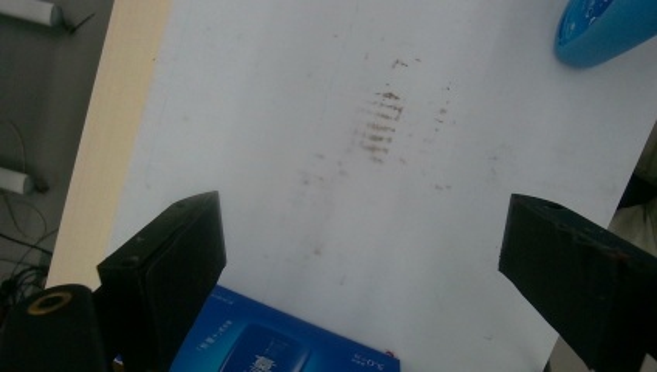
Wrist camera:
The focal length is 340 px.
What's the distance to point <209, 36> from the camera position? Use mm.
367

I want the one farther from the camera, point <14, 214> or point <451, 357>.
point <14, 214>

The box at <285, 346> or point <24, 276>: which one is nearer the camera?
box at <285, 346>

Point <200, 228> further away than point <85, 241>? Reply YES or NO.
NO

How far back from the lens is point <293, 254>? Use mm.
369

What is the true 3D distance from point <209, 36> to the box at <285, 346>? Use mm.
332

